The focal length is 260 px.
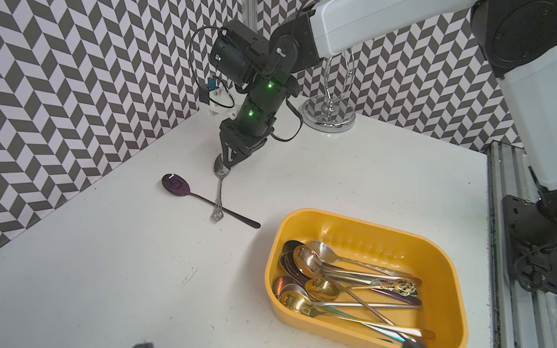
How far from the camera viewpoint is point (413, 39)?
26.60 inches

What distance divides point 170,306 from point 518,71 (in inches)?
19.75

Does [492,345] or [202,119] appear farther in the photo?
[202,119]

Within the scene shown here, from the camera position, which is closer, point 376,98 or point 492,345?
point 492,345

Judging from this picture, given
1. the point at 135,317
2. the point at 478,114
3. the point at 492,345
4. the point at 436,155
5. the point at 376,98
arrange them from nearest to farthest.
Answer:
the point at 135,317 < the point at 492,345 < the point at 436,155 < the point at 478,114 < the point at 376,98

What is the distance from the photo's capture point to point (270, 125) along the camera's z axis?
478mm

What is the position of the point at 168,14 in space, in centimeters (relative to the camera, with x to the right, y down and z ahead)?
(-23.7, -31.7, 56.7)

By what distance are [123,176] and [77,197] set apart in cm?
8.9

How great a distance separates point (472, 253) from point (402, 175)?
185 mm

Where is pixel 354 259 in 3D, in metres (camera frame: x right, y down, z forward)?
(0.120, 0.130, 0.415)

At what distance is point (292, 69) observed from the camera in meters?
0.40

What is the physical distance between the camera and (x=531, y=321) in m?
0.37

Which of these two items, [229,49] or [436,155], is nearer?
[229,49]

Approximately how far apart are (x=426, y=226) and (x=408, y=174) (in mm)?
131

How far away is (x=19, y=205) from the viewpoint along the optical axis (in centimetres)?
39.6

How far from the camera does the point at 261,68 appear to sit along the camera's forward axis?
414 mm

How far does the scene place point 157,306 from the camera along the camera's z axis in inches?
13.19

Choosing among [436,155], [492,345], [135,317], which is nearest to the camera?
[135,317]

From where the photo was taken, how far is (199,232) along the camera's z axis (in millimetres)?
426

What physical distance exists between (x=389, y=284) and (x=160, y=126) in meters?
0.57

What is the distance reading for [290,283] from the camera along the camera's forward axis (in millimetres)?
361

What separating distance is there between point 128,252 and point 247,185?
23.9 centimetres

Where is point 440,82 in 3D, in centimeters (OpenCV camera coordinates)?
(39.5, -20.9, 69.5)
